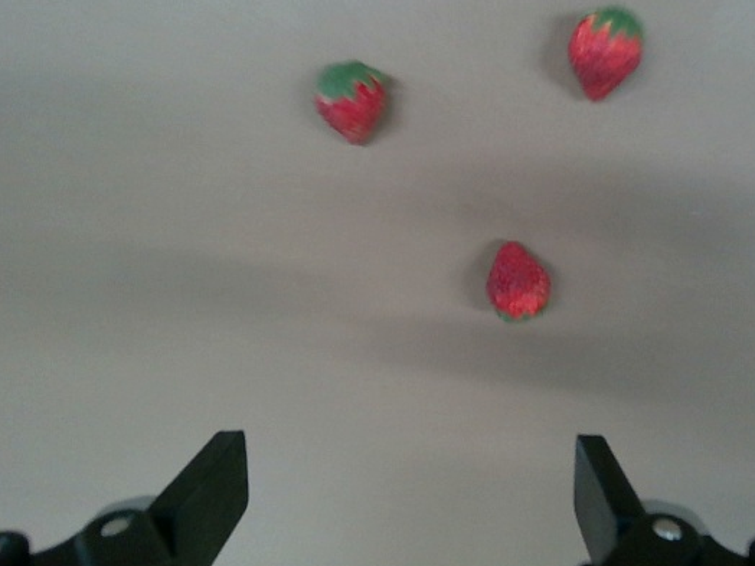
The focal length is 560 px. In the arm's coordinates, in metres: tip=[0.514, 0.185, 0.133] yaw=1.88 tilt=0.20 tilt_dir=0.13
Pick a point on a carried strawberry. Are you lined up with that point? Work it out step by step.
Carried strawberry: pixel (517, 281)
Where the gripper would land: (439, 279)
Gap right in the picture ~ 0.039 m
Gap up in the picture ~ 0.007 m
Picture right, in the arm's axes = (cos(yaw), sin(yaw)) = (cos(1.88), sin(1.88)) = (-0.304, 0.953)
Picture up, in the arm's axes = (-sin(yaw), cos(yaw)) = (-0.953, -0.304)
Move = gap right * picture right + gap up * picture up = 0.039 * (-0.304, 0.953) + 0.007 * (-0.953, -0.304) = (-0.019, 0.035) m
Goal = tip + move = (0.514, 0.185) + (-0.019, 0.035) = (0.495, 0.220) m
Distance to move = sqrt((-0.019)**2 + 0.035**2) = 0.040 m
Lined up (within 0.02 m)? 0.040 >= 0.02, so no
